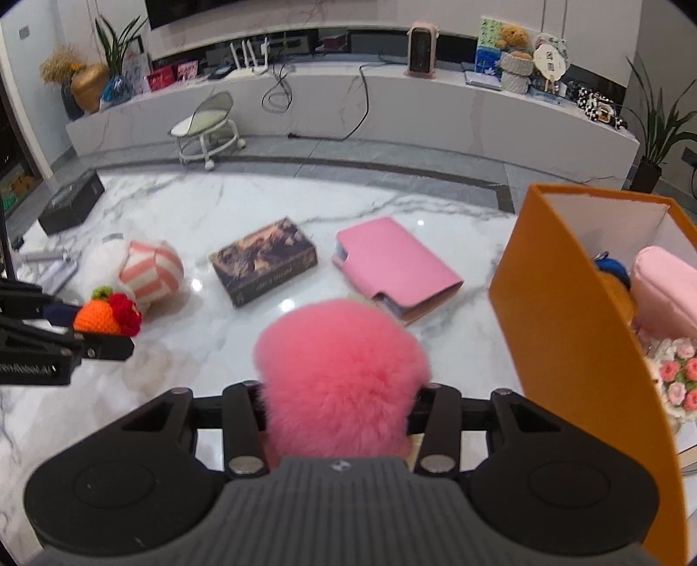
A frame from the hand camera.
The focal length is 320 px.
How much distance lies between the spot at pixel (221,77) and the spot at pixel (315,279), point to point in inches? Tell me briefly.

Best guess: 59.5 in.

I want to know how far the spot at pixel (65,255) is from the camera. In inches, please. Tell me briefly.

12.4 in.

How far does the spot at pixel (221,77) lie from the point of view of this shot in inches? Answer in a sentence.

It's 49.1 in away.

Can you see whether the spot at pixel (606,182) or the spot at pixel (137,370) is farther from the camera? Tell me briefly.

The spot at pixel (606,182), by depth.

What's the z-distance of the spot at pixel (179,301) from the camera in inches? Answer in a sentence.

I'd estimate 11.3 in.

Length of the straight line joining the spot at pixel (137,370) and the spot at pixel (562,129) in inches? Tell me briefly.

About 57.9 in apart.

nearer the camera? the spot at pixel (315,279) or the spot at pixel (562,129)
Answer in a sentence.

The spot at pixel (315,279) is closer to the camera.

